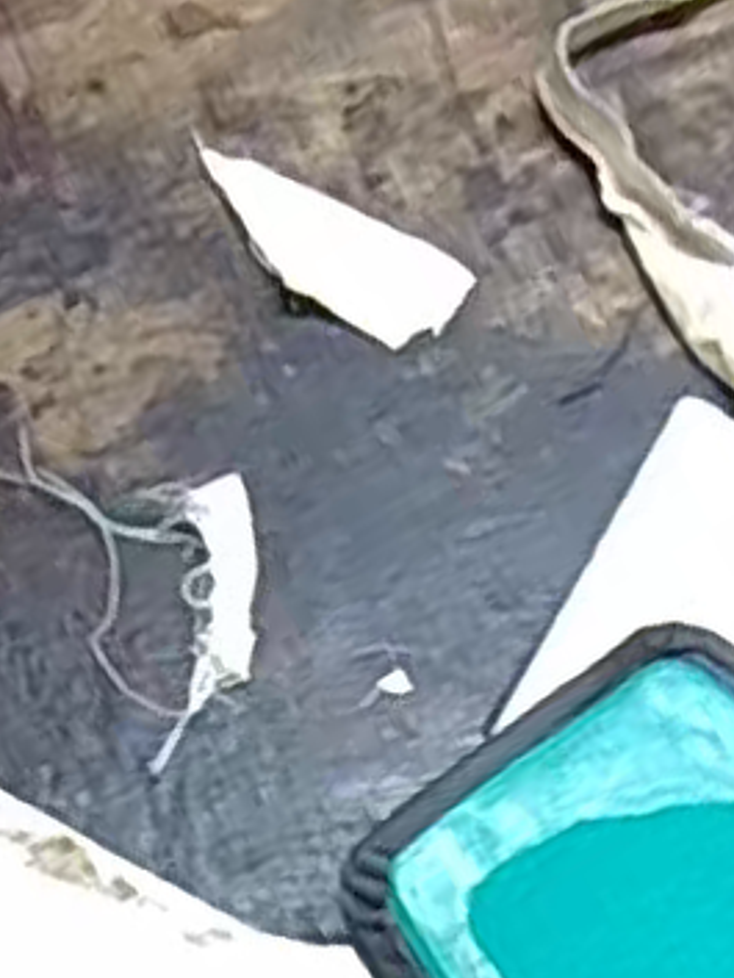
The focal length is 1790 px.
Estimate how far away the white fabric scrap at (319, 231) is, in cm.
38.8
